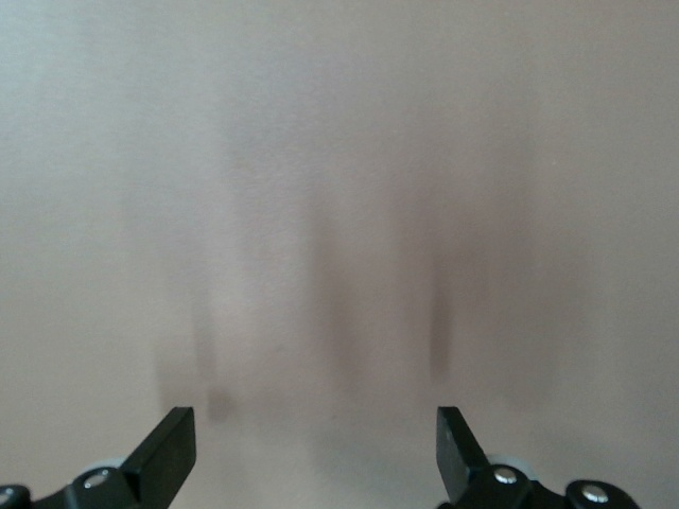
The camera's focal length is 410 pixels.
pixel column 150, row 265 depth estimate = 0.151 meters
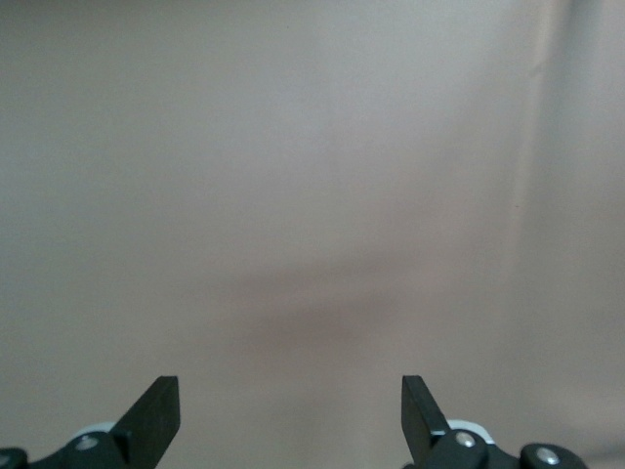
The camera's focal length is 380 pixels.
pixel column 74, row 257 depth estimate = 0.605 meters
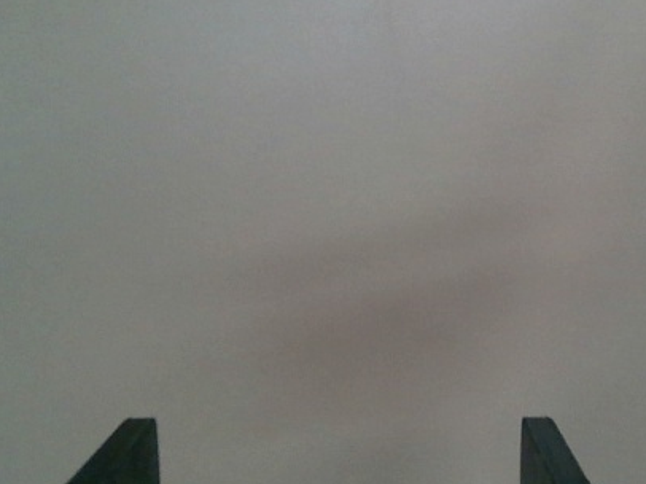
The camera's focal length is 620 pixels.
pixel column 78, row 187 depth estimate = 0.621 meters
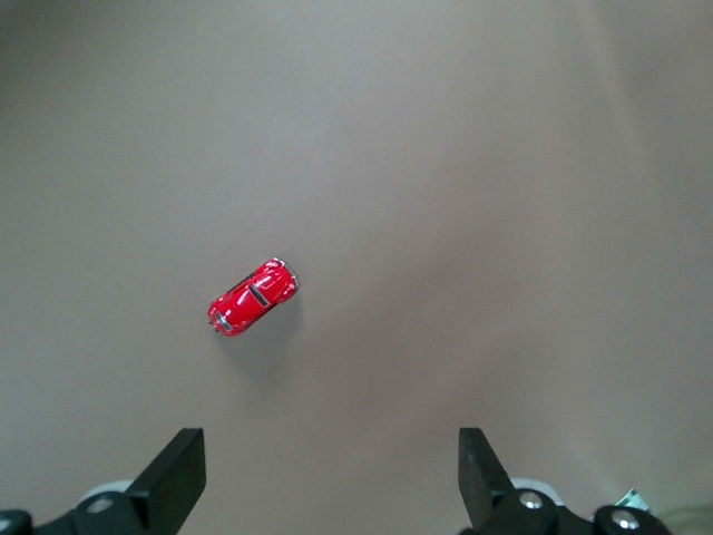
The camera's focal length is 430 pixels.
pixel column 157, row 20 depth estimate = 0.444 meters
